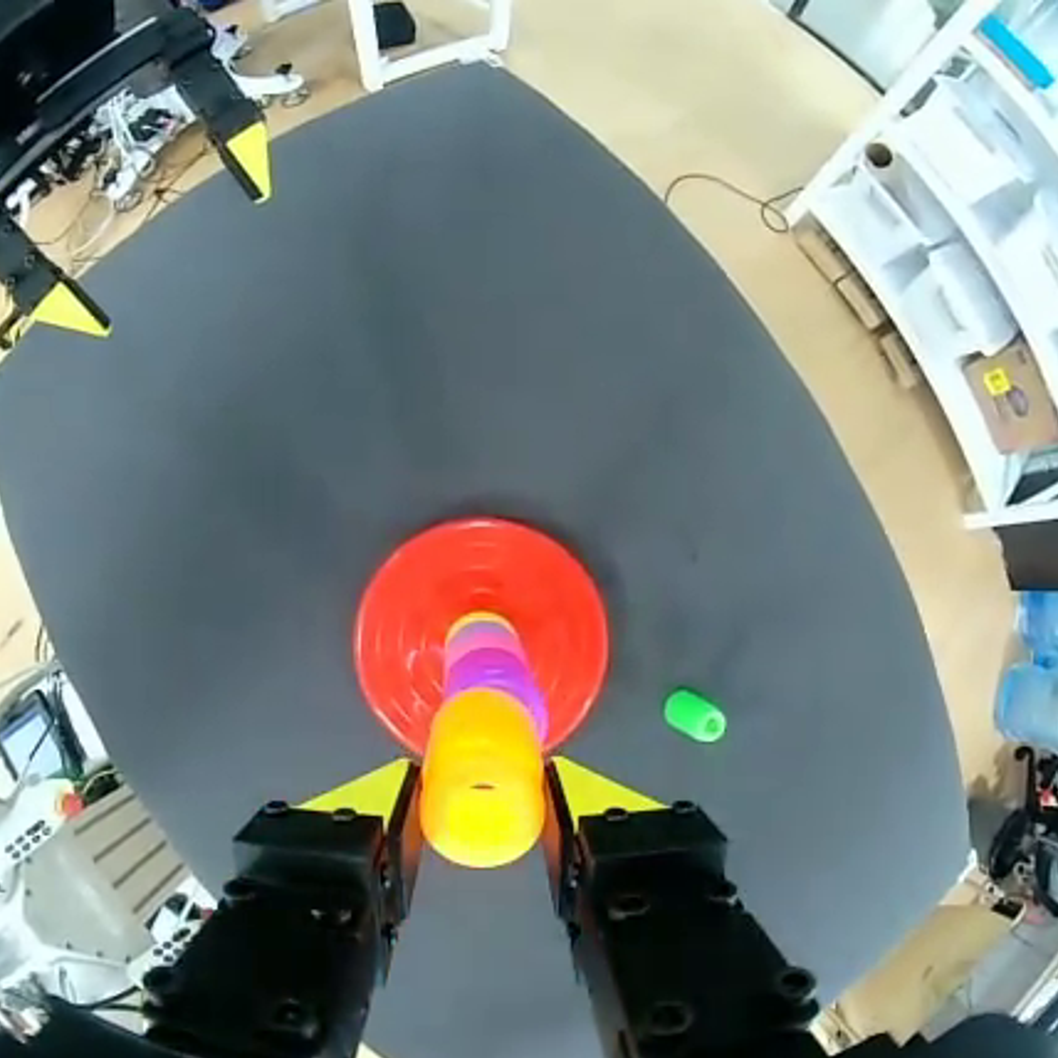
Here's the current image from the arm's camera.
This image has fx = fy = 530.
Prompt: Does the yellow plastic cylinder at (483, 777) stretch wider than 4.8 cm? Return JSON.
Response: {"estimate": false}

